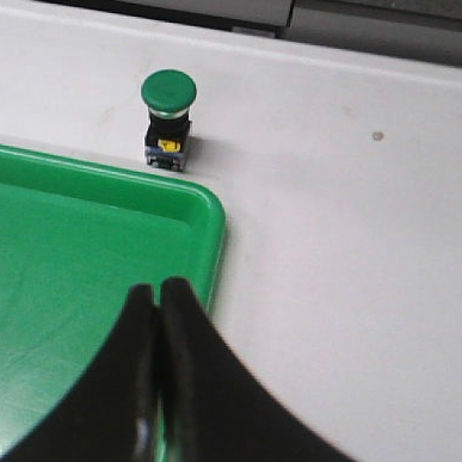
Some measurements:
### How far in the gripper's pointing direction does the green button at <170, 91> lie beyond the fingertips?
Something like 294 millimetres.

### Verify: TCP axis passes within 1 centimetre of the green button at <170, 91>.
No

